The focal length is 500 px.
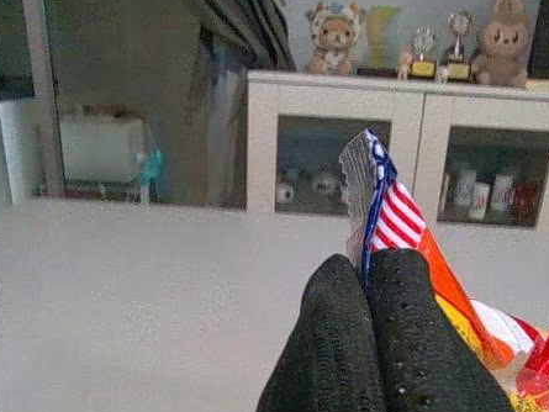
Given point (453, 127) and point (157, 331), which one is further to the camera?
point (453, 127)

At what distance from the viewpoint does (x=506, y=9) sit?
119.1 cm

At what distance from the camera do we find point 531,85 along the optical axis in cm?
101.3

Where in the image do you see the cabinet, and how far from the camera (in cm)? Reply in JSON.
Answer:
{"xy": [417, 151], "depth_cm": 102.5}

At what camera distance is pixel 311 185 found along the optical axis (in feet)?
3.48

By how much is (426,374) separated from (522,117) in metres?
1.07

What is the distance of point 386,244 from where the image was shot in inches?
3.68

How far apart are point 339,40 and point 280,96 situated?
11.11 inches

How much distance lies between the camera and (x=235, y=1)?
48.48 inches

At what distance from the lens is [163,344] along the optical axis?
38.0cm

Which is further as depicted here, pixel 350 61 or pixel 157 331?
pixel 350 61

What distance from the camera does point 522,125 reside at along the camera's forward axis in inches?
39.30

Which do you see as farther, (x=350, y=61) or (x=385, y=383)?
(x=350, y=61)

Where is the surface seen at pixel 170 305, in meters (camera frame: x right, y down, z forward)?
(-0.089, 0.086, 0.441)

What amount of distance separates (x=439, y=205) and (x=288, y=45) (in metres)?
0.55

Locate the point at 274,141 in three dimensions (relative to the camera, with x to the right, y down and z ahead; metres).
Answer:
(0.002, -0.130, 1.026)

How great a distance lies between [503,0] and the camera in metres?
1.19

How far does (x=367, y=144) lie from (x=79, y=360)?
0.32 metres
